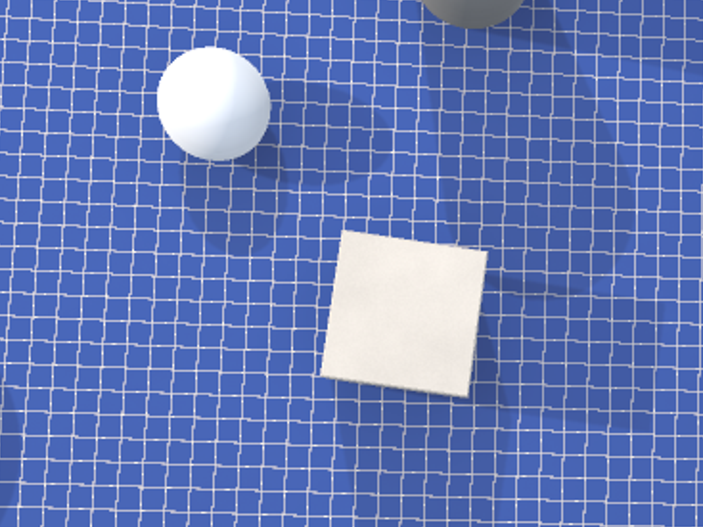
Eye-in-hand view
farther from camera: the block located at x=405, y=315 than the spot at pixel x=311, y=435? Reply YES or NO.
NO
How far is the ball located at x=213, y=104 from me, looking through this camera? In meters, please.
0.331
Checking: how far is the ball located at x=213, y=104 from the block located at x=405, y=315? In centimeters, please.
10.6
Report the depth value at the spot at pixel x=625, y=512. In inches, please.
13.4
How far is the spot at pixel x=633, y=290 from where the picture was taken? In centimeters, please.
35.5
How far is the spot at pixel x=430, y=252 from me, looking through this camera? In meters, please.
0.308
